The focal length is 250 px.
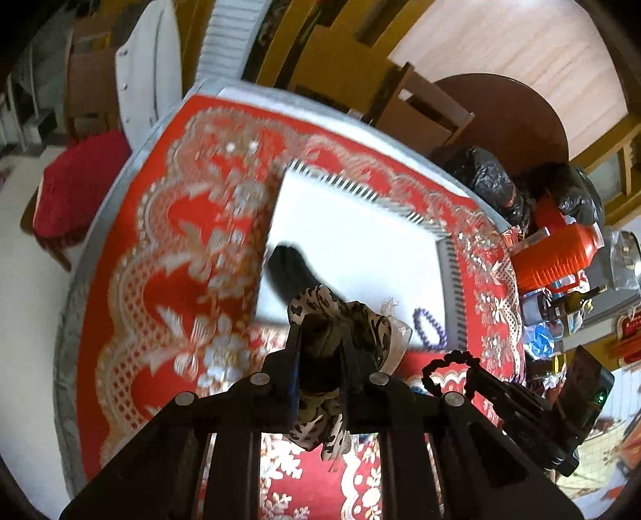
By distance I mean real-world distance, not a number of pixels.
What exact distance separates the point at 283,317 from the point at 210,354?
0.288 feet

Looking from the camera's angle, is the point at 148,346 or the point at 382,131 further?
the point at 382,131

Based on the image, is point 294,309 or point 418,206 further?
point 418,206

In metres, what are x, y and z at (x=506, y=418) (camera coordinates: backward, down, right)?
(-0.133, 0.126, 0.156)

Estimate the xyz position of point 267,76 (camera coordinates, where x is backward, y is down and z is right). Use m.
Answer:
(-0.749, -0.771, -0.214)

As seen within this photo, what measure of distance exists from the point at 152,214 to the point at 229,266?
117 millimetres

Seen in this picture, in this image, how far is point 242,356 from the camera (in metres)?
0.226

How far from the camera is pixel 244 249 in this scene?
27.2 cm

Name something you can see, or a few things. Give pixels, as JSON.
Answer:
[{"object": "leopard-print scrunchie", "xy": [337, 316]}, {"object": "black beaded band", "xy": [449, 362]}]

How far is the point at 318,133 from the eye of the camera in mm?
419

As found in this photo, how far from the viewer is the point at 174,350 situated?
0.649 ft

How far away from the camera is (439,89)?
0.654m

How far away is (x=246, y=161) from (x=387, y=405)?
346mm

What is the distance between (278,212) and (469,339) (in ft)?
1.322

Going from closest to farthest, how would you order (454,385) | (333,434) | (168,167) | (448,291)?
1. (333,434)
2. (168,167)
3. (454,385)
4. (448,291)

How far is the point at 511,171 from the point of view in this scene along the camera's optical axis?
975 mm

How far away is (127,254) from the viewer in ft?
0.674

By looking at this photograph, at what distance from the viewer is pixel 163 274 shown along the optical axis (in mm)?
219
